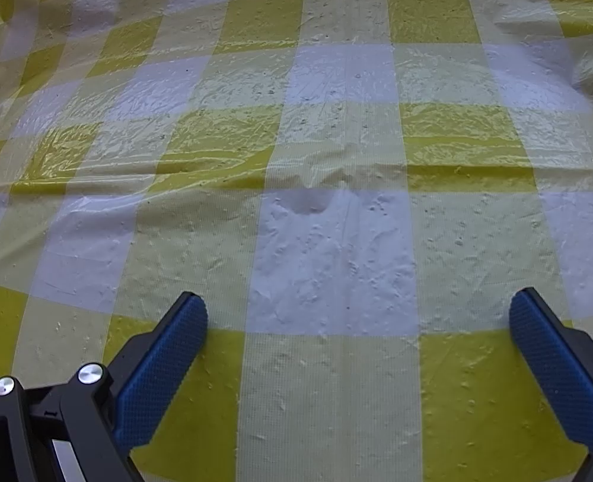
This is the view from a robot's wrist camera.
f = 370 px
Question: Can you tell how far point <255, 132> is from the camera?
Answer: approximately 16.6 centimeters

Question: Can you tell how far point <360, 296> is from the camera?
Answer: approximately 12.0 centimeters

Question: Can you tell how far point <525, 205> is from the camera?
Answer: approximately 12.4 centimeters

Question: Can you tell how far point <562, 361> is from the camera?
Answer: approximately 6.8 centimeters

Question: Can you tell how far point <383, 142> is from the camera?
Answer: approximately 15.1 centimeters

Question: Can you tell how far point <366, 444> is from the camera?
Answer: approximately 9.6 centimeters

